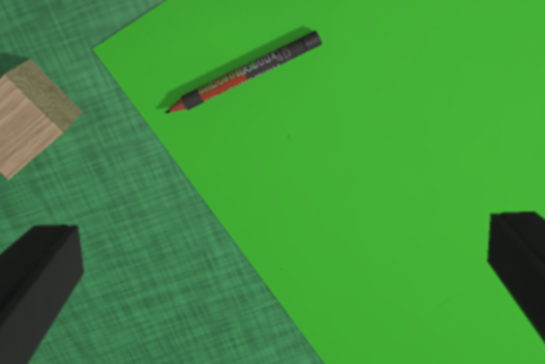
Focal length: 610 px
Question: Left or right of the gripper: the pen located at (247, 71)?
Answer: Left

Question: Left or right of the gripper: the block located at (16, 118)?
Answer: Left

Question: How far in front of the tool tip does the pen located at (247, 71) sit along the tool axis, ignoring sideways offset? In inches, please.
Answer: Roughly 11.1 inches

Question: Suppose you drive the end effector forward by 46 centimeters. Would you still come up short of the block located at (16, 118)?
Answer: No

